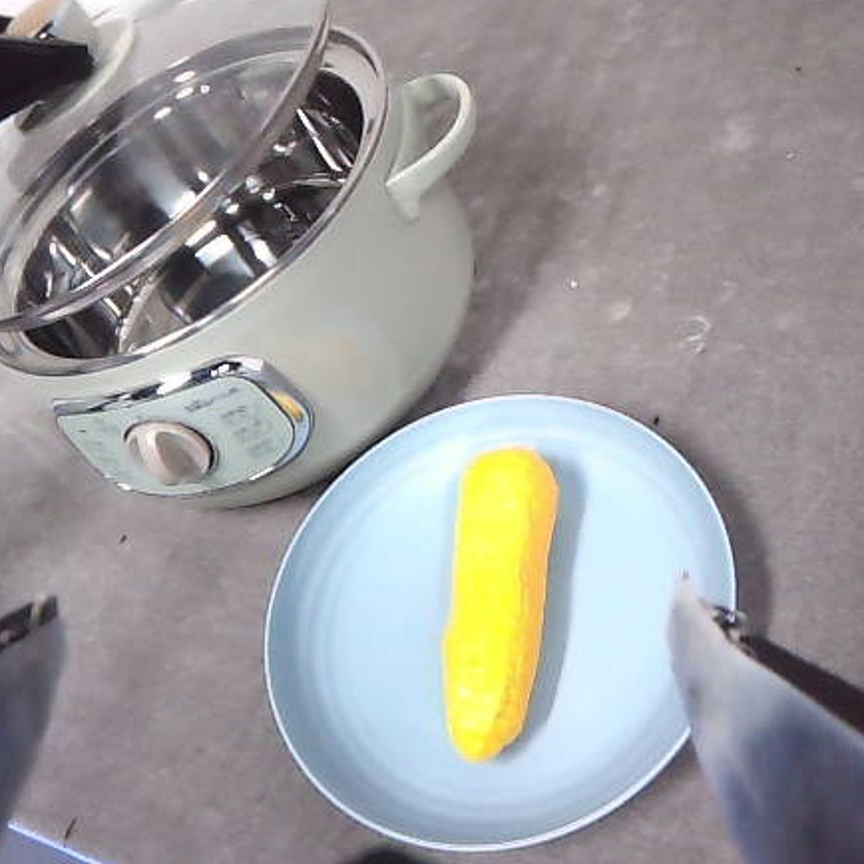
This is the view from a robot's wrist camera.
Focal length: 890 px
i need the depth for the open steamer at x=319, y=331
I need it in metres. 0.391
What size is the corn at x=500, y=596 along its longest edge? I need it in metres. 0.129
Verify: width of the corn at x=500, y=596 > 0.091 m? Yes or no? No.
Depth estimate for the plate at x=357, y=572, please. I need it in metres. 0.421
